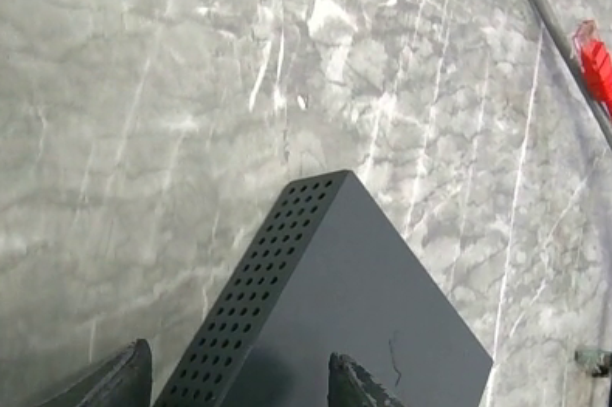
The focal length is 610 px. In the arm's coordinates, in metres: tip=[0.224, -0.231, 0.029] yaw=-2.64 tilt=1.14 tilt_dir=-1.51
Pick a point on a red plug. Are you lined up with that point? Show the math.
Red plug: at (597, 61)
Spot straight below the gripper: (238, 365)
Offset right in the picture ≈ 0.210 m
Offset up in the picture ≈ 0.145 m
Picture right, in the arm's axes = (cos(yaw), sin(yaw)) = (cos(-2.64), sin(-2.64)) = (-0.877, -0.481)
Picture up, in the arm's axes = (-sin(yaw), cos(yaw)) = (0.481, -0.877)
Move = offset right × picture right + offset up × picture up = 0.210 × (-0.877, -0.481) + 0.145 × (0.481, -0.877) = (-0.114, -0.228) m
New position = tip + move = (0.224, -0.231) + (-0.114, -0.228) = (0.110, -0.459) m
Length of the move = √((-0.114)² + (-0.228)²) = 0.255 m
Lined up (within 0.02 m)? 0.255 ≥ 0.02, so no
